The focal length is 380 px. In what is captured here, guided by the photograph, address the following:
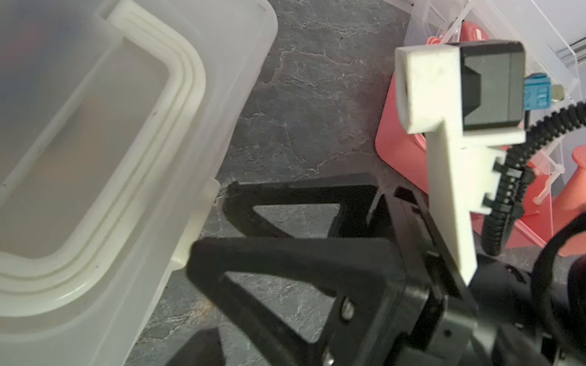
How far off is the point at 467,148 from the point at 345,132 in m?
0.277

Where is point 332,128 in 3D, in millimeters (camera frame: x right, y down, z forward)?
(46, -58, 409)

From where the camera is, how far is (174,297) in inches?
11.56

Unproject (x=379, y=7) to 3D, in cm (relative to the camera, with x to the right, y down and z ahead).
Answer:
(12.5, -23.6, 50.7)

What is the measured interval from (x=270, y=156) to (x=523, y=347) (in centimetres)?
29.3

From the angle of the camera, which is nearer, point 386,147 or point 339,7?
point 386,147

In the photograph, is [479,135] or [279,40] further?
[279,40]

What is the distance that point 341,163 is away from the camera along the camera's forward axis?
403 mm

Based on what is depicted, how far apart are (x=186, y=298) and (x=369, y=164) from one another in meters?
0.229

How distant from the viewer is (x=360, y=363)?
133 millimetres

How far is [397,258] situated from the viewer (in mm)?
140

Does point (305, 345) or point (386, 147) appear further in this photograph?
point (386, 147)

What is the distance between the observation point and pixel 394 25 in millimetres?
514

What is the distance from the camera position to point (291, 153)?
37.4 centimetres

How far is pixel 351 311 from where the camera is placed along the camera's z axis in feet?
0.439

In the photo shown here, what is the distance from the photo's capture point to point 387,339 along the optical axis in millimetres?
135

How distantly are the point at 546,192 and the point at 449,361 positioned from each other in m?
0.460

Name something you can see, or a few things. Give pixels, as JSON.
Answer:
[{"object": "white toolbox", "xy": [8, 83]}]
